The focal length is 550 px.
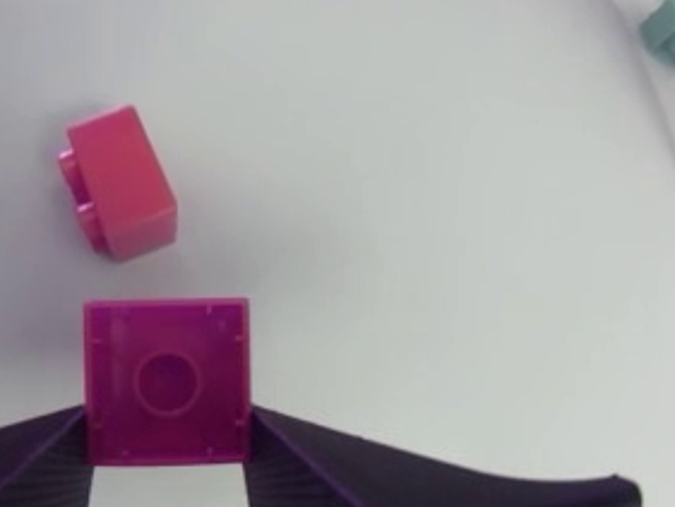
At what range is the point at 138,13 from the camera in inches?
6.80

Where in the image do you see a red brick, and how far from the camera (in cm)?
(118,183), 12.5 cm

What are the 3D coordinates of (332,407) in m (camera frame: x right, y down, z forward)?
(0.000, 0.045, 0.158)

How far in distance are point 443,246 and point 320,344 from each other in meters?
0.05

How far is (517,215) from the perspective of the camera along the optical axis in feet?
0.64

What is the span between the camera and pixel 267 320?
0.521 feet

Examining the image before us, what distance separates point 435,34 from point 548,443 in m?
0.16

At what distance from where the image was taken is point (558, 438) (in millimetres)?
180

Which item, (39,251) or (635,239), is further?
(635,239)

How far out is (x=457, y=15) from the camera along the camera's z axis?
0.21 metres

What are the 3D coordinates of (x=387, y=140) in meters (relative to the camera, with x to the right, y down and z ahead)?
(0.019, -0.038, 0.187)

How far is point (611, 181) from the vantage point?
0.718 ft

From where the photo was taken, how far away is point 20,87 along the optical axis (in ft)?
0.50

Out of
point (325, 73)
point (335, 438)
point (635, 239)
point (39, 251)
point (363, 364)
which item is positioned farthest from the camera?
point (635, 239)

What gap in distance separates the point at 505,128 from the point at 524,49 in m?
0.05

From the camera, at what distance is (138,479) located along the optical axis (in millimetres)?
136

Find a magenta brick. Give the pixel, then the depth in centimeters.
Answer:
(166, 361), 9.7 centimeters

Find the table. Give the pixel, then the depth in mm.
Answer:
[462,231], 187 mm

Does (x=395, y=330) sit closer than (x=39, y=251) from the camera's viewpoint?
No

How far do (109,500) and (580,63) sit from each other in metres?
0.26
